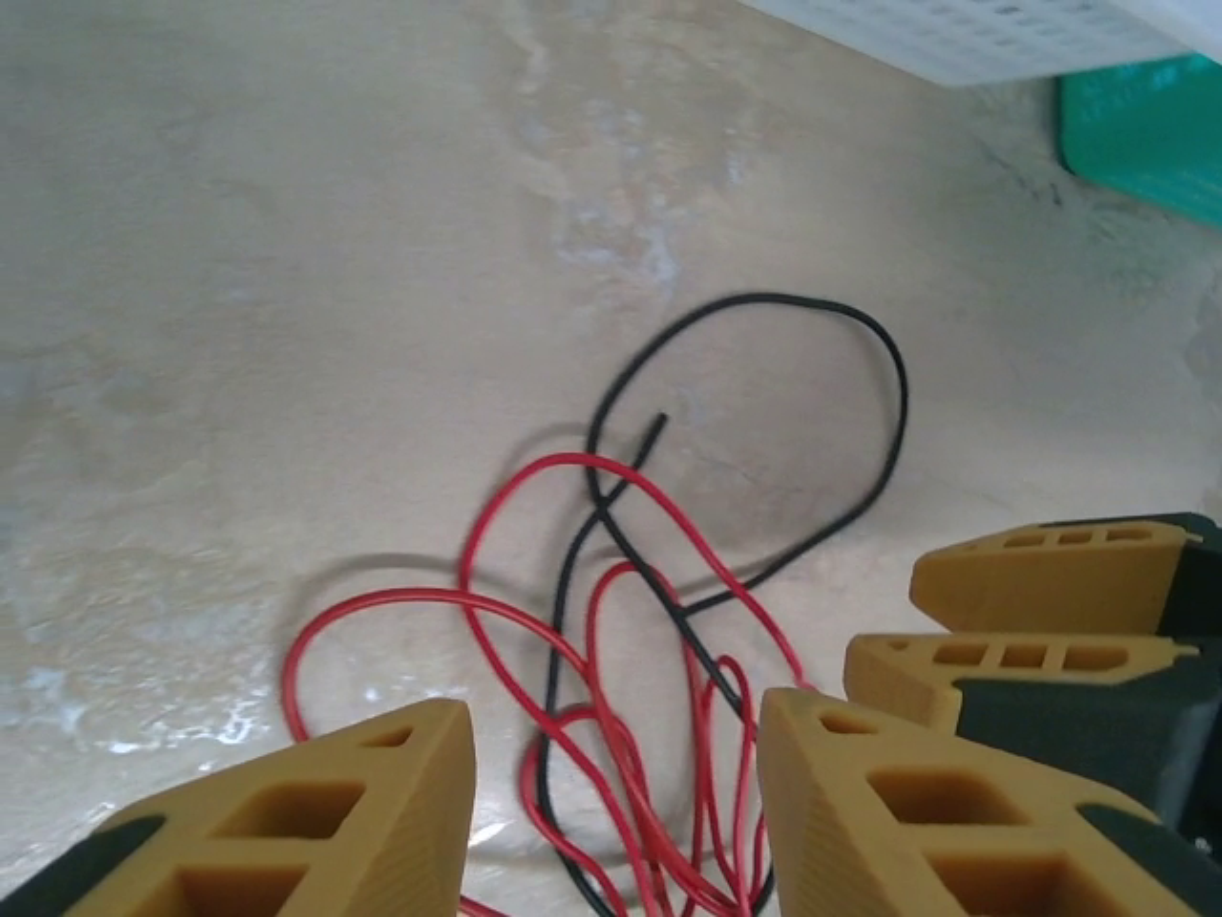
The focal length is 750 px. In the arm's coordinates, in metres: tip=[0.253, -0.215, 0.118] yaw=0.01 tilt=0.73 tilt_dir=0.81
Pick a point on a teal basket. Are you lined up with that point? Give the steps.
Teal basket: pixel (1138, 123)
Spot straight below the gripper: (390, 610)
Gap right in the picture ≈ 0.275 m
Gap up in the picture ≈ 0.173 m
Picture right, in the arm's axes = (cos(yaw), sin(yaw)) = (cos(0.01), sin(0.01)) = (1.000, 0.010)
Picture up, in the arm's axes = (-sin(yaw), cos(yaw)) = (-0.010, 1.000)
Move = gap right × picture right + gap up × picture up = 0.275 × (1.000, 0.010) + 0.173 × (-0.010, 1.000) = (0.273, 0.176) m
Target = tip + move = (0.253, -0.215) + (0.273, 0.176) = (0.526, -0.039) m
Distance to move = √(0.273² + 0.176²) = 0.325 m
Lined up (within 0.02 m)? 0.325 ≥ 0.02, so no
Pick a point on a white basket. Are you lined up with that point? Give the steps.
White basket: pixel (957, 42)
Spot straight below the gripper: (390, 610)
Gap right in the picture ≈ 0.163 m
Gap up in the picture ≈ 0.170 m
Picture right, in the arm's axes = (cos(yaw), sin(yaw)) = (cos(0.01), sin(0.01)) = (1.000, 0.010)
Picture up, in the arm's axes = (-sin(yaw), cos(yaw)) = (-0.010, 1.000)
Move = gap right × picture right + gap up × picture up = 0.163 × (1.000, 0.010) + 0.170 × (-0.010, 1.000) = (0.161, 0.172) m
Target = tip + move = (0.253, -0.215) + (0.161, 0.172) = (0.414, -0.043) m
Distance to move = √(0.161² + 0.172²) = 0.236 m
Lined up (within 0.02 m)? 0.236 ≥ 0.02, so no
